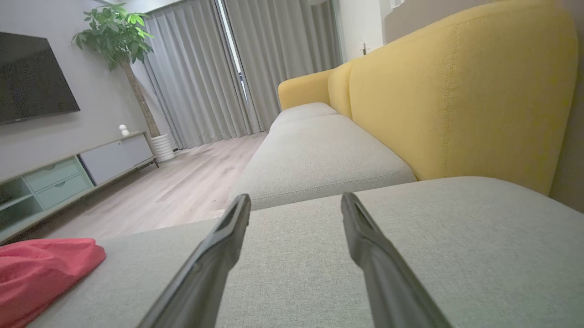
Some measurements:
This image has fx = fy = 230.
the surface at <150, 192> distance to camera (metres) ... 2.01
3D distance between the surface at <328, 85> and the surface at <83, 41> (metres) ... 2.79
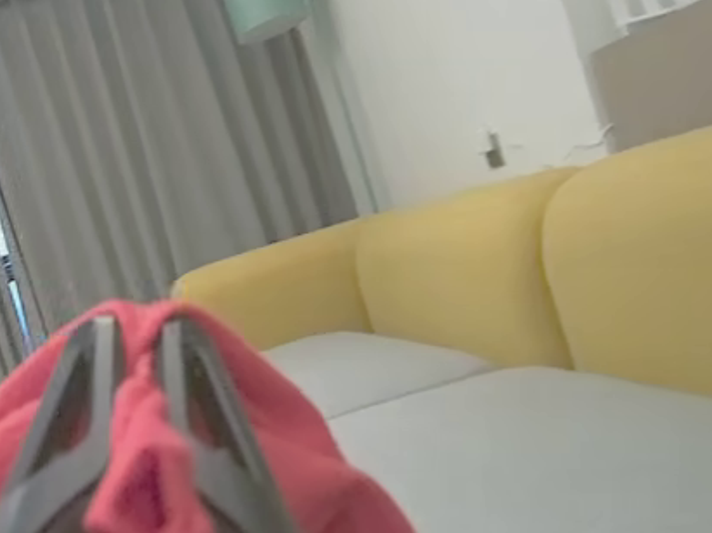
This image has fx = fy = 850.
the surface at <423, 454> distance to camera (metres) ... 1.20
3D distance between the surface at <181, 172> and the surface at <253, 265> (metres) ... 0.96
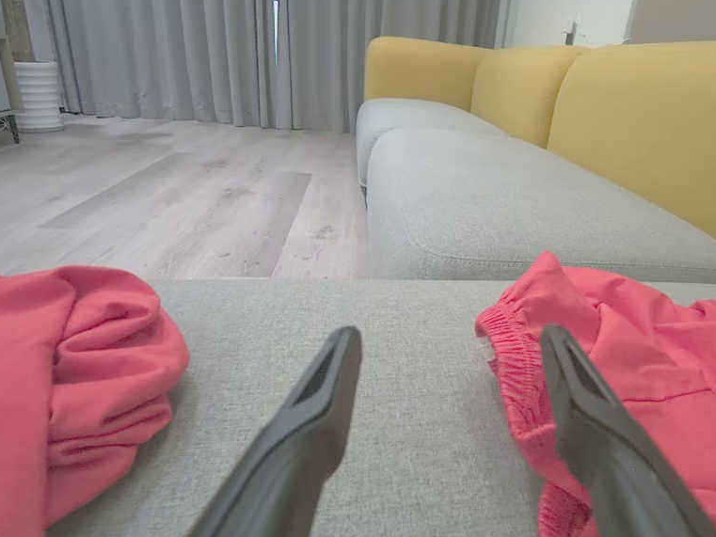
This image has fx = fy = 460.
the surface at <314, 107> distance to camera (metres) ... 3.50
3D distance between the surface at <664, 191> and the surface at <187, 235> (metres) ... 1.32
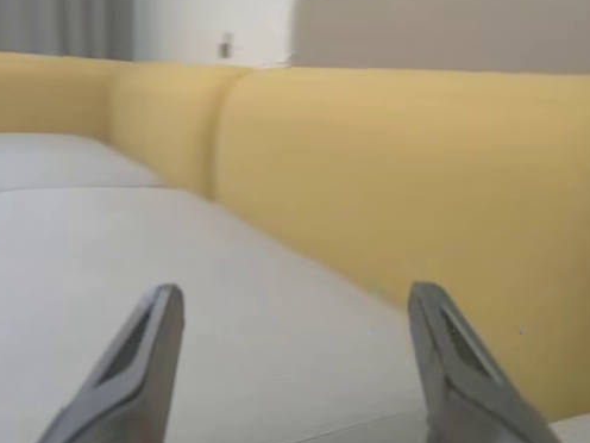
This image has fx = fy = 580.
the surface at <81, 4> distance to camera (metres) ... 3.20
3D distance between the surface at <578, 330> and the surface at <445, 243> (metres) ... 0.21
